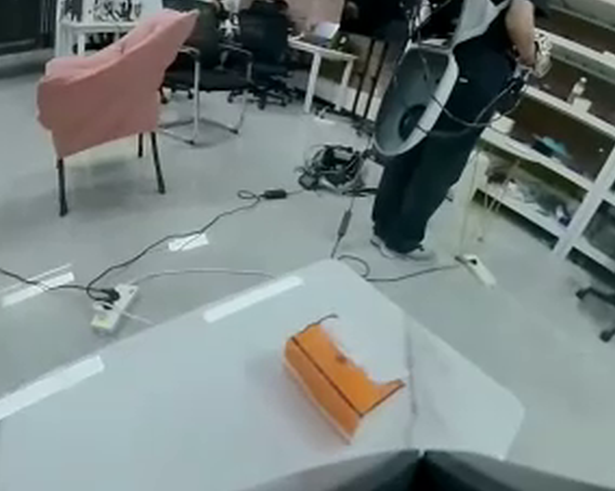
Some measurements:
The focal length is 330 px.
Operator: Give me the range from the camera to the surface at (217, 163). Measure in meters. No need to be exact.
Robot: Looks like 2.1 meters.
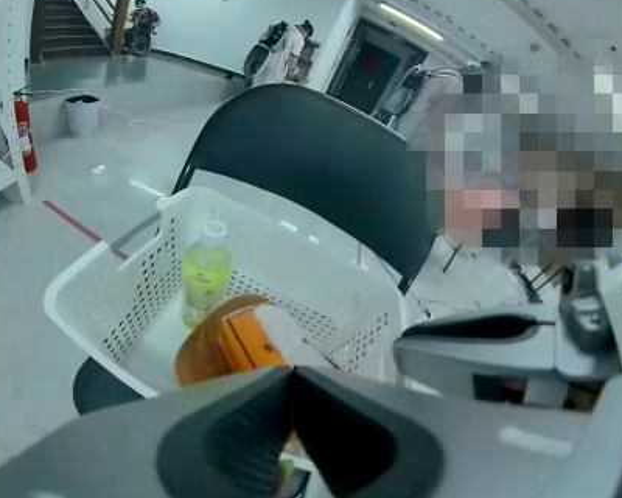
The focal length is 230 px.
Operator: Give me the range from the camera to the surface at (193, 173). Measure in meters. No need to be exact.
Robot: Looks like 0.4 meters.
